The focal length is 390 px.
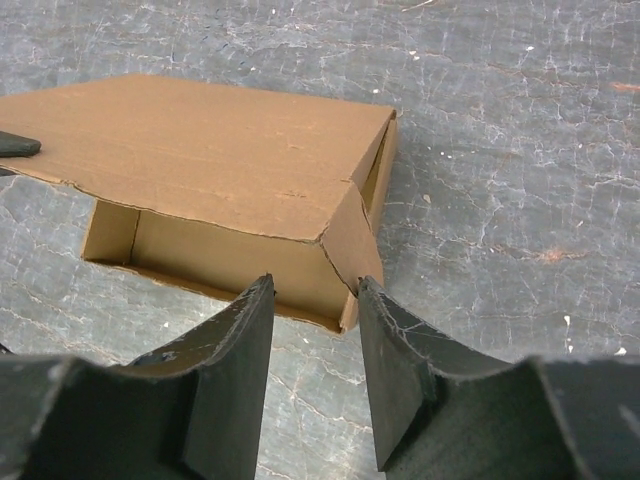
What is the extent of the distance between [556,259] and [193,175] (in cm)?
32.1

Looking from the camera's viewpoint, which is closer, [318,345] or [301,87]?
[318,345]

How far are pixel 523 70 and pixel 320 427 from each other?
391 mm

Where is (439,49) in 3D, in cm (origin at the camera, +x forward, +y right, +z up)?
(39.0, 12.0, 19.3)

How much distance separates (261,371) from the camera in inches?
4.49

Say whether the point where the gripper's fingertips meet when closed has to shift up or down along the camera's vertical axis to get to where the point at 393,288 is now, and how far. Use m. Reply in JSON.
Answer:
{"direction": "down", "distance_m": 0.028}

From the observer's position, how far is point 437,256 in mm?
365

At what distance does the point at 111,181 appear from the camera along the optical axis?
16.5cm

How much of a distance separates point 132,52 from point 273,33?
17.4 cm

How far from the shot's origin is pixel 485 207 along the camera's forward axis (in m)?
0.362

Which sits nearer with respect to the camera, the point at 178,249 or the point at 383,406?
the point at 383,406

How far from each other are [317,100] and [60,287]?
350mm

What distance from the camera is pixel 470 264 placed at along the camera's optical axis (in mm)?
358

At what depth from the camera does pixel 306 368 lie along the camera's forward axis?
1.225 feet

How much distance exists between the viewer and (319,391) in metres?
0.368

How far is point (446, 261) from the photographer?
36.3cm

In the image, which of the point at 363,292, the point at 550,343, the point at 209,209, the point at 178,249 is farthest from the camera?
the point at 178,249

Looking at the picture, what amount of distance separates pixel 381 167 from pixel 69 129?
0.719 ft

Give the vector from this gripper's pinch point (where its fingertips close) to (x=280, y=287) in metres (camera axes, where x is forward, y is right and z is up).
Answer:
(0.236, -0.037, -0.029)

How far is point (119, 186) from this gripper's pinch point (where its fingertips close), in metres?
0.091

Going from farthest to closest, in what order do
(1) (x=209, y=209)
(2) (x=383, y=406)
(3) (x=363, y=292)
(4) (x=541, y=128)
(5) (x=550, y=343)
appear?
(4) (x=541, y=128) > (5) (x=550, y=343) > (1) (x=209, y=209) > (3) (x=363, y=292) > (2) (x=383, y=406)

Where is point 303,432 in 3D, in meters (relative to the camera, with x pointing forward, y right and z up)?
(0.366, -0.015, -0.180)

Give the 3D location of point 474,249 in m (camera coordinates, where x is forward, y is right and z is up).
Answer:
(0.359, 0.143, -0.008)

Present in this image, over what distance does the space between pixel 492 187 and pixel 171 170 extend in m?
0.295

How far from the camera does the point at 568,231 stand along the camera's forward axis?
347mm

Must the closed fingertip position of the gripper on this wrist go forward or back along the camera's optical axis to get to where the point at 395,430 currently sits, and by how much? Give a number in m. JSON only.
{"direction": "back", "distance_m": 0.070}

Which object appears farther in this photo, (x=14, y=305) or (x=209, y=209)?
(x=14, y=305)
